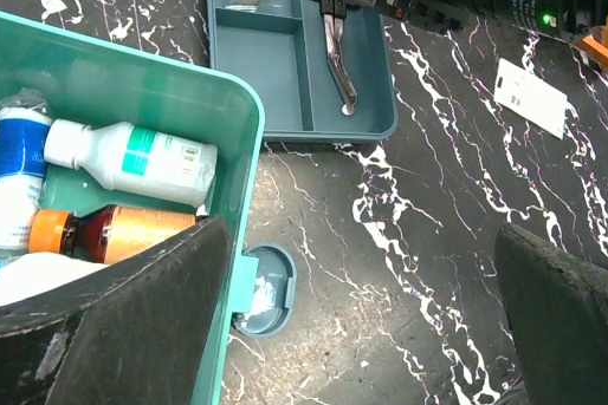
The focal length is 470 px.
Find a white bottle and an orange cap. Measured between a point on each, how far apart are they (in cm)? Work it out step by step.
White bottle: pixel (131, 159), depth ≈ 28.9 cm
Orange cap: pixel (47, 227), depth ≈ 26.5 cm
Offset in the image plane ≈ 5.4 cm
Depth offset = 28.9 - 26.5 = 2.4 cm
Straight-line distance = sqrt(offset in the image plane^2 + depth offset^2) = sqrt(5.4^2 + 2.4^2) = 5.9 cm
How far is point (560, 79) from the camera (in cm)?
55.8
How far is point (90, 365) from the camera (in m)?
0.077
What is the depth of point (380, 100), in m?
0.431
